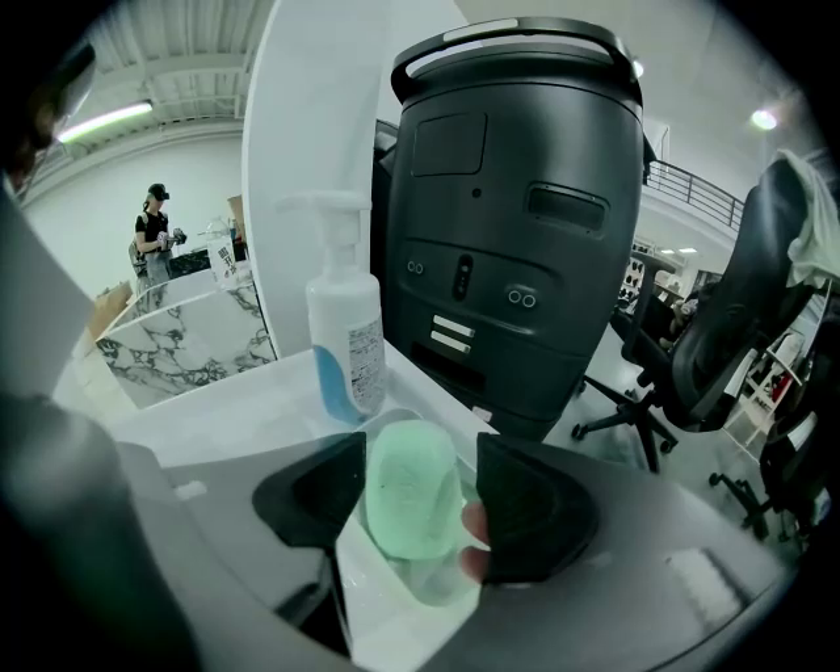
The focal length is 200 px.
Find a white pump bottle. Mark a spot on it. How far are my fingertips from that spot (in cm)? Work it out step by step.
Where the fingertips would meet: pixel (408, 429), depth ~ 10.7 cm
White pump bottle: pixel (345, 345), depth ~ 11.2 cm
Forward = object depth - fingertip depth = 11.2 - 10.7 = 0.5 cm
Right of the fingertips ~ -3.7 cm
Down from the fingertips ~ -4.7 cm
Total distance = sqrt(forward**2 + right**2 + down**2) = sqrt(0.5**2 + (-3.7)**2 + (-4.7)**2) = 6.0 cm
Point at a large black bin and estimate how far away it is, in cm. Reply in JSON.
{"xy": [519, 222], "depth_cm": 26.6}
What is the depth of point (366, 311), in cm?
11.2
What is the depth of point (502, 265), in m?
0.309
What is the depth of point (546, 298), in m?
0.290
